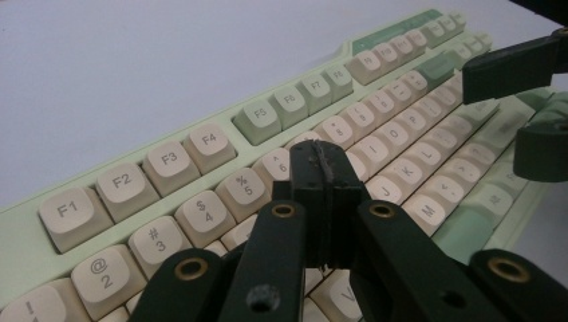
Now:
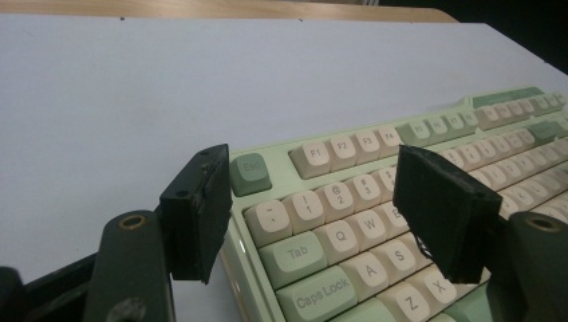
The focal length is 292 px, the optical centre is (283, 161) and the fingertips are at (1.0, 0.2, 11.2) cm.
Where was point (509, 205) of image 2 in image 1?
[389, 191]
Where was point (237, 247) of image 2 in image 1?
out of view
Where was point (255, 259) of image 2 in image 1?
out of view
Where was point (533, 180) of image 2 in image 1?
[424, 141]
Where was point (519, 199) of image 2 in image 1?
[402, 177]
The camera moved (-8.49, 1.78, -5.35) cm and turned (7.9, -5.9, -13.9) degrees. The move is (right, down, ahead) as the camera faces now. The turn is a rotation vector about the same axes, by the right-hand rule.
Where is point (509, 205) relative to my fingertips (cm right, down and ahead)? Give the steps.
Same point in image 1: (389, 191)
Lens distortion: small
Without the rotation = (389, 191) rotated by (-7.9, 5.9, 13.9) degrees = (412, 265)
Parallax in x = 412 − 509 = -97 px
Pixels from centre = 412 − 283 = 129 px
Depth = (focal length × move right − pixels from centre × move ahead) / parallax = (292 × (-8.49) − 129 × (-5.35)) / (-97) = (-2479.08 − (-690.15)) / (-97) = -1788.93 / (-97) = 18.4 cm
Right of the camera ≈ 14.4 cm
Down from the camera ≈ 2.9 cm
From the fingertips = (right, down, depth) − fingertips = (14.4, 2.9, 18.4) − (1.0, 0.2, 11.2) = (13.4, 2.7, 7.2) cm
Would the fingertips close on that exact spot? no
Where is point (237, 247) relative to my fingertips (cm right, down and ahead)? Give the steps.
Same point in image 1: out of view, so can't triangulate
Depth ≈ 12.8 cm
Right of the camera = (x − centre x) × depth / focal length = (237 − 283) × 12.8 / 292 = -2.0 cm
Down from the camera = (y − centre y) × depth / focal length = (247 − 161) × 12.8 / 292 = 3.8 cm
From the fingertips = (right, down, depth) − fingertips = (-2.0, 3.8, 12.8) − (1.0, 0.2, 11.2) = (-3.0, 3.6, 1.6) cm
Would the fingertips close on that exact spot? no
